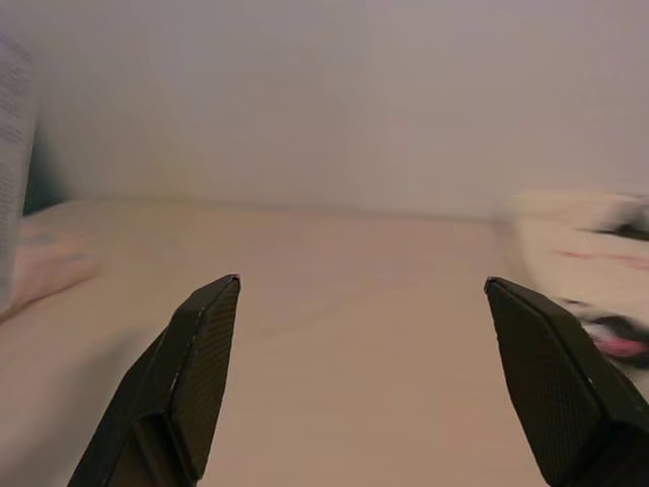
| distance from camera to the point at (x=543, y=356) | 8.1 cm. |
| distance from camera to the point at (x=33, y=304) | 72.1 cm. |
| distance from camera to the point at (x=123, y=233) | 89.3 cm. |
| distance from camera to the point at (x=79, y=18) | 87.1 cm. |
